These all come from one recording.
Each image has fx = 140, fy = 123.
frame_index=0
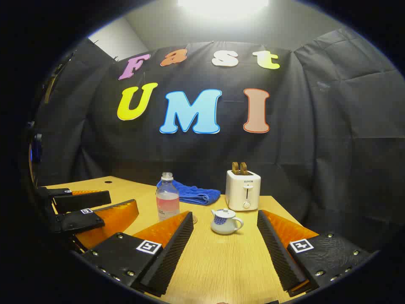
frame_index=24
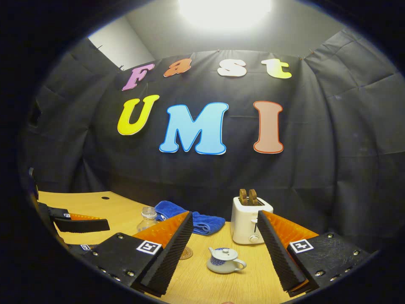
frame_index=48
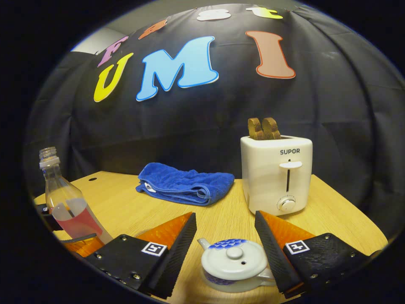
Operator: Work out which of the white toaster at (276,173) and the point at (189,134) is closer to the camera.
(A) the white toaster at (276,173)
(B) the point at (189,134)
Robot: A
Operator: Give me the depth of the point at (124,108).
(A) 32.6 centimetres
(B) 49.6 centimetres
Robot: B
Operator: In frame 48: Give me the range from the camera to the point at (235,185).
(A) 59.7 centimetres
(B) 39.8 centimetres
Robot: B
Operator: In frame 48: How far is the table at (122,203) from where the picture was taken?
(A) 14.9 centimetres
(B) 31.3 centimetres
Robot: B
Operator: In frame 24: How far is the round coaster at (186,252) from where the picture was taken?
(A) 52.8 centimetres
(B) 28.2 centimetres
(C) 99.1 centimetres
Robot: B
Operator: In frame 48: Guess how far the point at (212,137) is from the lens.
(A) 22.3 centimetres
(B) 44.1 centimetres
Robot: B
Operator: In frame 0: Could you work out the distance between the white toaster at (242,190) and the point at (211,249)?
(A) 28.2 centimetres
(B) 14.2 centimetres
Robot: A
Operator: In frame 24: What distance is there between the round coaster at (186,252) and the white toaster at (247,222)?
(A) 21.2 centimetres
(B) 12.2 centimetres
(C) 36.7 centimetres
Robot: A
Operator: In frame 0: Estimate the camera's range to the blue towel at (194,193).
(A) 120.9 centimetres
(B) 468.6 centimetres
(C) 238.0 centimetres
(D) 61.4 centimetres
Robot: D
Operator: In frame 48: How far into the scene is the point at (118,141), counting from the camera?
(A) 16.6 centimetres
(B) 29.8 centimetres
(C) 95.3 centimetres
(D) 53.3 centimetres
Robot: D
